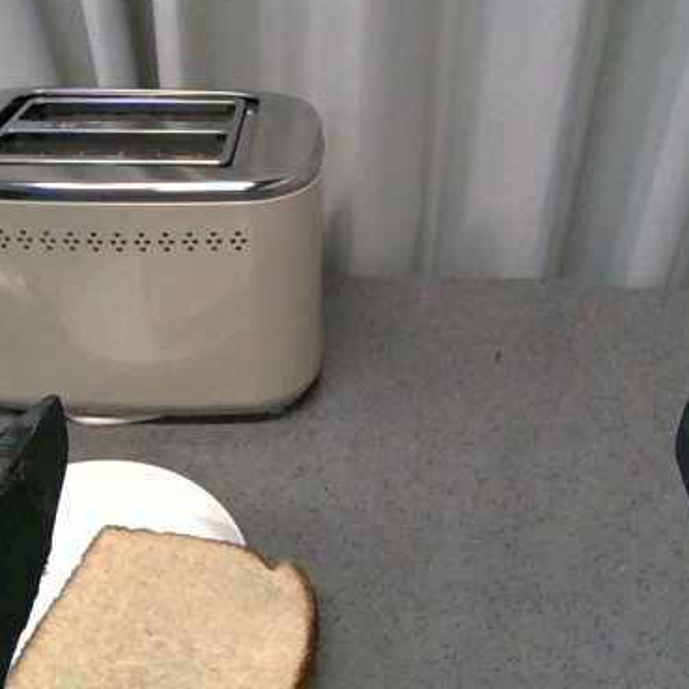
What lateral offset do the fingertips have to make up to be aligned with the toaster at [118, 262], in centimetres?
left by 11.0 cm
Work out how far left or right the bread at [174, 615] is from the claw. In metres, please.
left by 0.067 m
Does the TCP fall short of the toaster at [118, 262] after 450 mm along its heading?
no
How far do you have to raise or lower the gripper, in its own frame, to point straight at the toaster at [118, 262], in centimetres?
down by 14.9 cm
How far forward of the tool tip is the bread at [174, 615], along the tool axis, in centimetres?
approx. 14.4 cm
